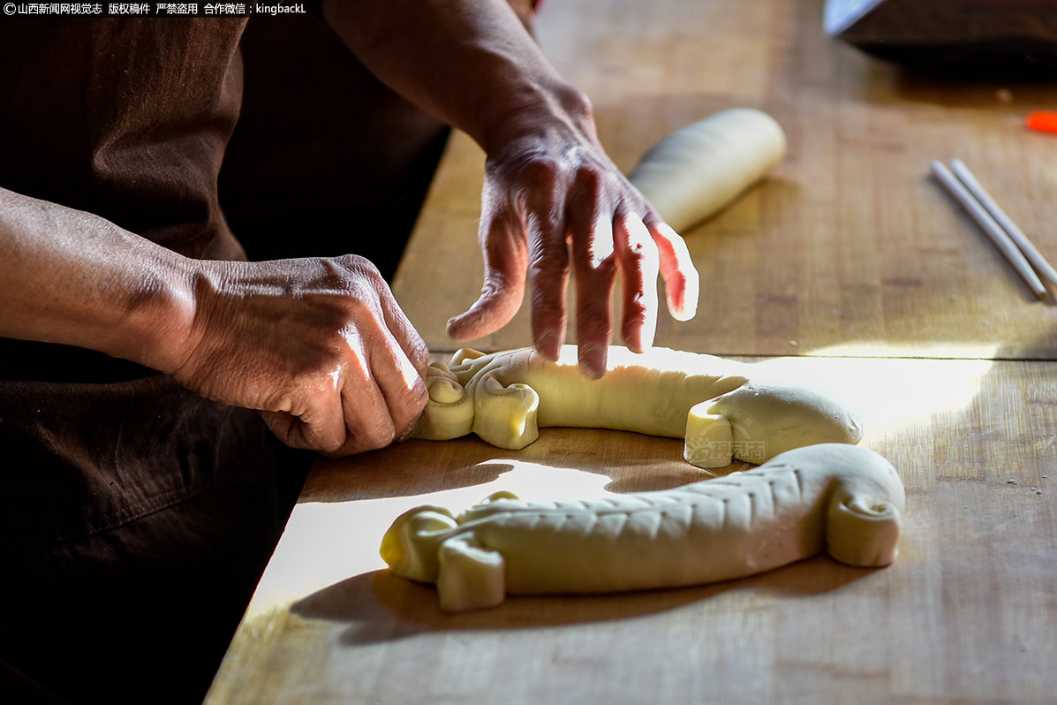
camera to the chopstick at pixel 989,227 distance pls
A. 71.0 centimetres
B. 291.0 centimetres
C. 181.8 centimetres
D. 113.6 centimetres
D
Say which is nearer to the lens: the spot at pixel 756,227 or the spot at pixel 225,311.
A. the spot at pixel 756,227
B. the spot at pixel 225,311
B
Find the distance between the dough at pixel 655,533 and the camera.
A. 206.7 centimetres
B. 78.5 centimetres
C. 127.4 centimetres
B
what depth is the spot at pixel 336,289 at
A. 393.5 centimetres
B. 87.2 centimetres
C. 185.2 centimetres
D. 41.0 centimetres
B
